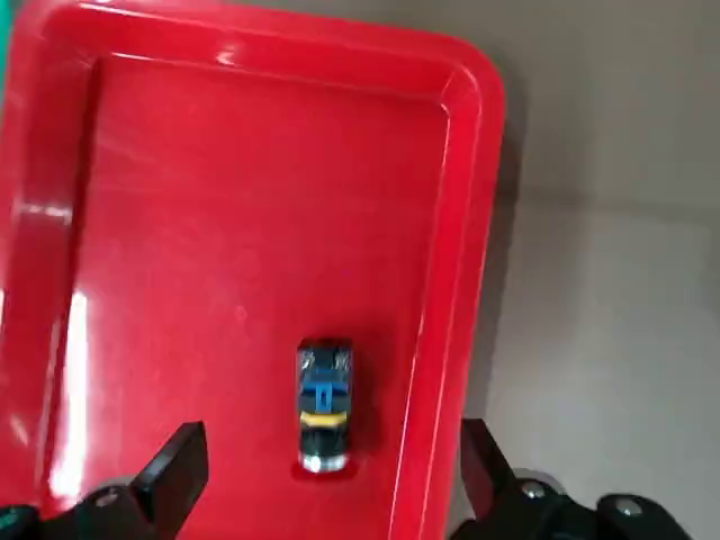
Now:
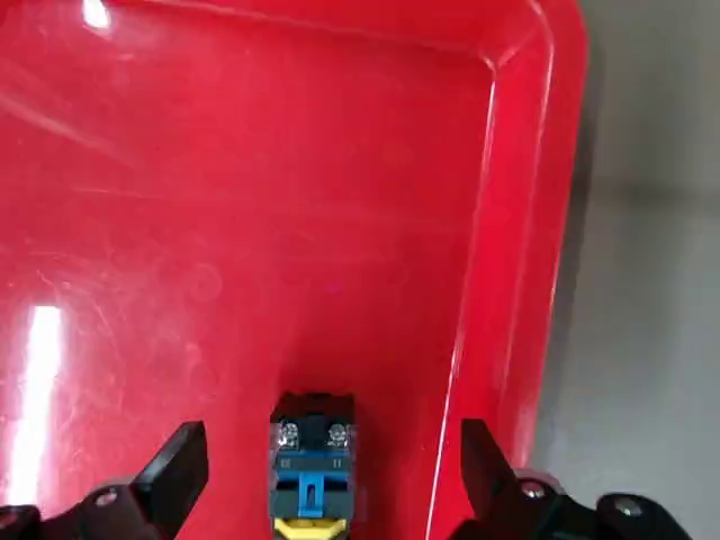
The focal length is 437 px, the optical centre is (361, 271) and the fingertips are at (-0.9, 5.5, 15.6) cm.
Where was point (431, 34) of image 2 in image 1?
[401, 88]
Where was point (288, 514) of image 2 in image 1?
[309, 410]
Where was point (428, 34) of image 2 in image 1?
[399, 88]
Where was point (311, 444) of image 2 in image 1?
[323, 365]
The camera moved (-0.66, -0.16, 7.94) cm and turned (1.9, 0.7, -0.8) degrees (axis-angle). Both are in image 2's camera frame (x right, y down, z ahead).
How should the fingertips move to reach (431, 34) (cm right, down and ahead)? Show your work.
Same point in image 1: (401, 88)
Lens distortion: small
With the camera's turn undone = (401, 88) rotated by (-1.9, -0.7, 0.8) degrees = (398, 106)
Shift in y = 106 - 34 = 72 px
Pixels from centre = 106 - 271 = -165 px
Depth = (focal length × move down - pixels from centre × move ahead) / shift = (437 × (-0.16) - (-165) × 7.94) / 72 = (-69.92 - (-1310.1)) / 72 = 1240.18 / 72 = 17.2 cm
Right of the camera = (x - centre x) × depth / focal length = (431 - 361) × 17.2 / 437 = 2.8 cm
Down from the camera = (y - centre y) × depth / focal length = (34 - 271) × 17.2 / 437 = -9.3 cm
Offset = (right, down, depth) - fingertips = (2.8, -9.3, 17.2) - (-0.9, 5.5, 15.6) = (3.7, -14.8, 1.6) cm
Between the fingers? no
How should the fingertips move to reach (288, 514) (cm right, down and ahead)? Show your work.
Same point in image 1: (309, 410)
Lens distortion: small
With the camera's turn undone = (309, 410) rotated by (-1.9, -0.7, 0.8) degrees = (301, 426)
Shift in y = 426 - 514 = -88 px
Pixels from centre = 426 - 271 = 155 px
Depth = (focal length × move down - pixels from centre × move ahead) / shift = (437 × (-0.16) - 155 × 7.94) / (-88) = (-69.92 - 1230.7) / (-88) = -1300.62 / (-88) = 14.8 cm
Right of the camera = (x - centre x) × depth / focal length = (288 - 361) × 14.8 / 437 = -2.5 cm
Down from the camera = (y - centre y) × depth / focal length = (514 - 271) × 14.8 / 437 = 8.2 cm
Offset = (right, down, depth) - fingertips = (-2.5, 8.2, 14.8) - (-0.9, 5.5, 15.6) = (-1.6, 2.7, -0.8) cm
Between the fingers? no
